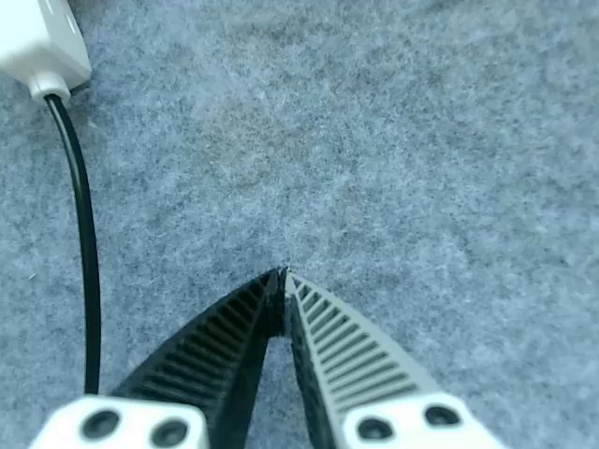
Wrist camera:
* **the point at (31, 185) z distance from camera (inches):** 5.9
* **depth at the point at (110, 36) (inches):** 5.6
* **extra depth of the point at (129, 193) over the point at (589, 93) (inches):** 1.0
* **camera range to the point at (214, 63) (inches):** 5.3
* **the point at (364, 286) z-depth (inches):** 4.9
